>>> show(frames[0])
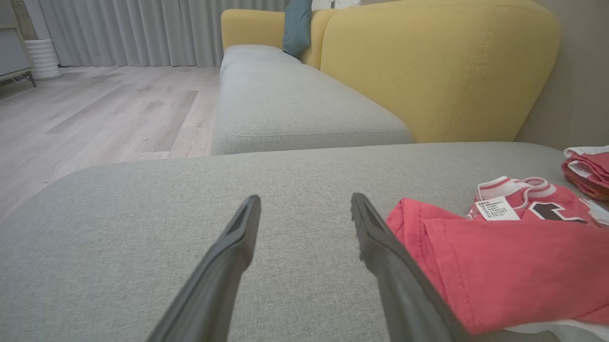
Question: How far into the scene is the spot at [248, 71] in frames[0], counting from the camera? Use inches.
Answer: 42.0 in.

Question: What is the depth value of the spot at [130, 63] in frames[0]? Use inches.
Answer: 115.9 in.

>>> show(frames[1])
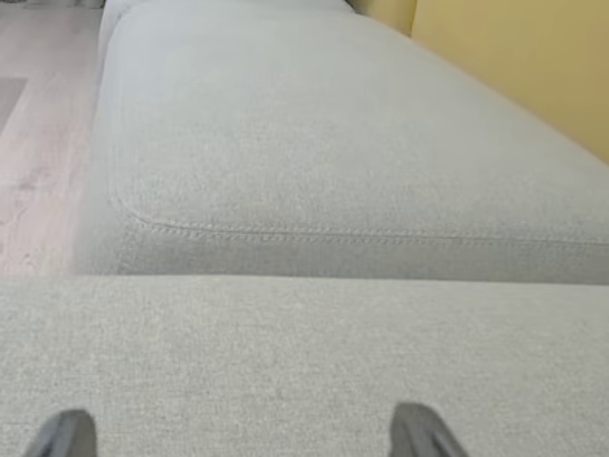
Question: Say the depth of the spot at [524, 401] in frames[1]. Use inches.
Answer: 13.4 in.

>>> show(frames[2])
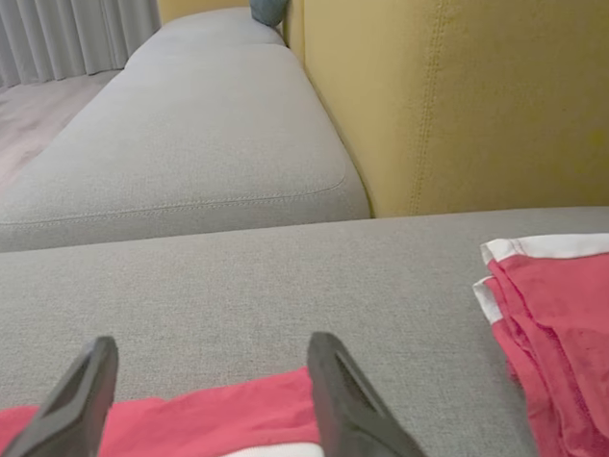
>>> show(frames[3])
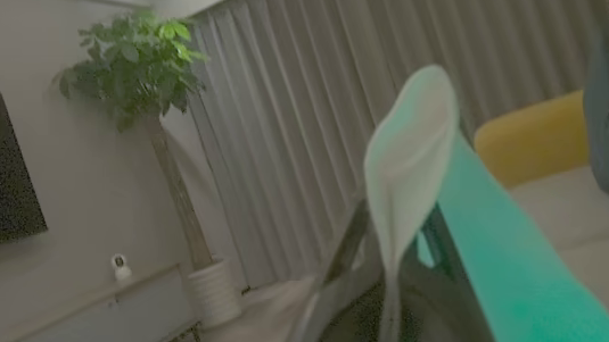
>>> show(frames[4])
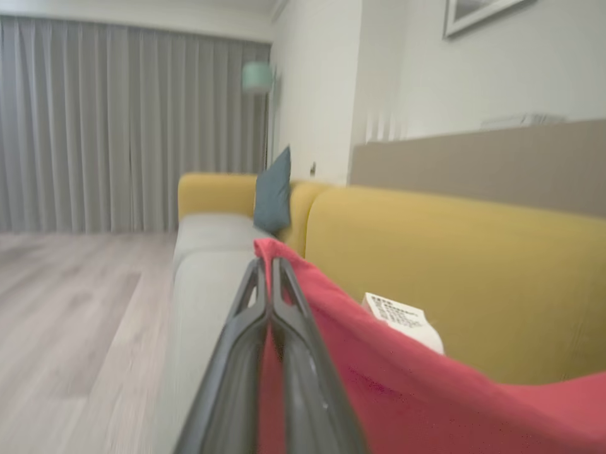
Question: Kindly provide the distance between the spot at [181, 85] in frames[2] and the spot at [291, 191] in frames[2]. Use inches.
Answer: 23.1 in.

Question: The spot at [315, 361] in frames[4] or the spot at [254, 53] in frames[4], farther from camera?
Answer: The spot at [254, 53] in frames[4].

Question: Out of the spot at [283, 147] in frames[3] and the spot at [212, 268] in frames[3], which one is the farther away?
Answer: The spot at [283, 147] in frames[3].

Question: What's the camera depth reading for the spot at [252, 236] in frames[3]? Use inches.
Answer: 167.6 in.

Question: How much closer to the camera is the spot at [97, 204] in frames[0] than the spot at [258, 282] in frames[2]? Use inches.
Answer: 4.1 in.

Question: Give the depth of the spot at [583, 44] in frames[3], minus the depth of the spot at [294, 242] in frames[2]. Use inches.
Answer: 106.4 in.

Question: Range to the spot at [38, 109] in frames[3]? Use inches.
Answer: 124.9 in.

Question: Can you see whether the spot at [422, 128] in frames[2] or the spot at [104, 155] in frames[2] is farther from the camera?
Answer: The spot at [104, 155] in frames[2].

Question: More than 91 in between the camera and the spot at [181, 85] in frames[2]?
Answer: No.

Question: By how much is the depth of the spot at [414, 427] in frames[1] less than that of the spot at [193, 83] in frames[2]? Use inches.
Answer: 39.7 in.

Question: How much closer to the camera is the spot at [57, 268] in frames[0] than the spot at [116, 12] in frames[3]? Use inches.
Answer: 145.6 in.

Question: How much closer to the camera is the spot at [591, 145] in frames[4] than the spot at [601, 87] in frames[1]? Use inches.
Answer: 9.2 in.

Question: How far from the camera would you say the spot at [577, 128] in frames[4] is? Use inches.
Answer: 30.2 in.

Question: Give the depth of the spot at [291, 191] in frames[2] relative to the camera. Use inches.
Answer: 25.6 in.

